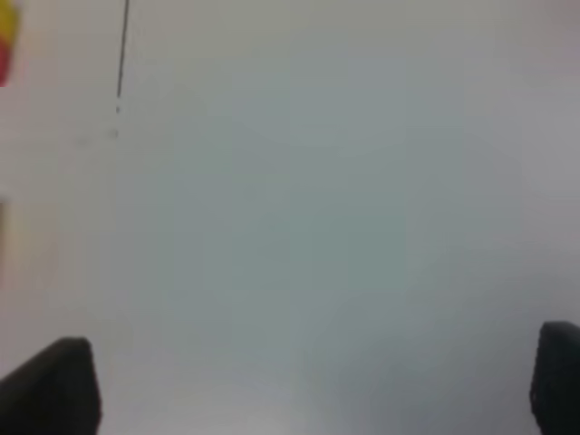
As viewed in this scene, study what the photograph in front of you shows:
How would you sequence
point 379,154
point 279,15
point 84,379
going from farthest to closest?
point 279,15, point 379,154, point 84,379

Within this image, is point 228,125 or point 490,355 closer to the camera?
point 490,355

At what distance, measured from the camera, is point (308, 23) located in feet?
1.54

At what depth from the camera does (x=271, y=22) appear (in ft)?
1.56

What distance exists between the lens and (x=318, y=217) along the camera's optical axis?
0.40 metres

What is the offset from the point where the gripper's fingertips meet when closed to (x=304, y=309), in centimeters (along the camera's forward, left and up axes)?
(25.5, -0.6, -3.2)

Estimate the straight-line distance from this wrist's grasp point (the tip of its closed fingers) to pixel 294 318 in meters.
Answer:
0.26

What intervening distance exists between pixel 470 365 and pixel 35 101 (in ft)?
1.29

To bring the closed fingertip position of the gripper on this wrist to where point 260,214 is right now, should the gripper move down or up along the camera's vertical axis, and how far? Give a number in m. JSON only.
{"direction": "up", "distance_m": 0.033}

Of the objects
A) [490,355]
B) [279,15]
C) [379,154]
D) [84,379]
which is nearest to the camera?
[84,379]

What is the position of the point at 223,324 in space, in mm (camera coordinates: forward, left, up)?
(376, 47, -72)

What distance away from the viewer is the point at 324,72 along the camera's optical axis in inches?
17.71

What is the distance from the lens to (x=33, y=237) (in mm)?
415

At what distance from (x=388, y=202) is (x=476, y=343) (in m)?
0.11

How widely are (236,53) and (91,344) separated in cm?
25.7

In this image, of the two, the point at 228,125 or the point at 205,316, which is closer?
the point at 205,316

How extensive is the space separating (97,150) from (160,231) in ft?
0.30

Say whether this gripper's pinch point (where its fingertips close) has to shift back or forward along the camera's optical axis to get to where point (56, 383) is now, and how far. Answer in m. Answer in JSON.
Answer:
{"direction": "back", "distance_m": 0.019}

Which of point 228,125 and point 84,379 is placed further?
point 228,125

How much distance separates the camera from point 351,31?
1.521 ft

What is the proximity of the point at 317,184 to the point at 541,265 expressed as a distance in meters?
0.16

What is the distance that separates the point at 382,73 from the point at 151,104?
0.19 meters

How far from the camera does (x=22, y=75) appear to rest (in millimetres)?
477

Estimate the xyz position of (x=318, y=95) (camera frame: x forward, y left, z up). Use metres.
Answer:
(0.442, -0.021, 0.098)

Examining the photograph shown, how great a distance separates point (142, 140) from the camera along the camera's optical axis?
1.446 feet

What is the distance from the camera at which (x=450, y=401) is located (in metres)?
0.34

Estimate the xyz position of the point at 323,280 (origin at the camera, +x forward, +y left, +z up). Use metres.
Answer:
(0.382, -0.022, -0.043)
